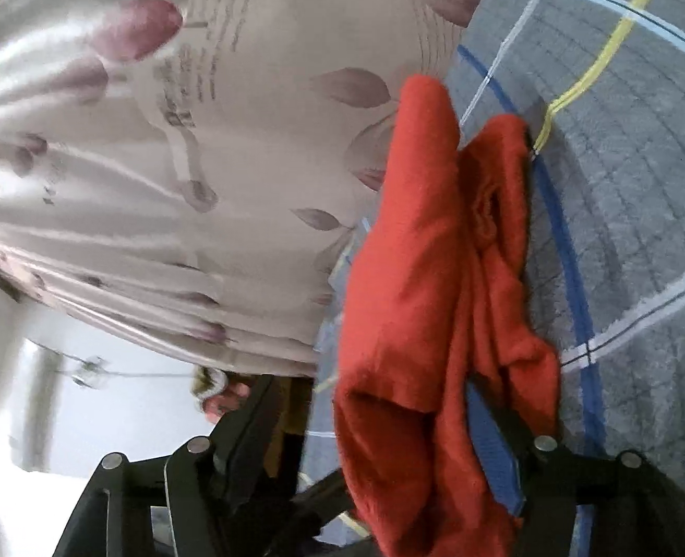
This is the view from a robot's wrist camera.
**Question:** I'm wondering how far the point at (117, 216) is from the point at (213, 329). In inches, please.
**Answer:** 21.7

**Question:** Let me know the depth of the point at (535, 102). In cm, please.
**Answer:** 13.5

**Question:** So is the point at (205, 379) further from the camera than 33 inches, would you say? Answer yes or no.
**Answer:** yes

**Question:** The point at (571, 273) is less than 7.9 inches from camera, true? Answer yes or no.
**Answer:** yes

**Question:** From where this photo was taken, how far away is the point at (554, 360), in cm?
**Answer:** 9.3

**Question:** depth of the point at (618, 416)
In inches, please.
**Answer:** 2.4

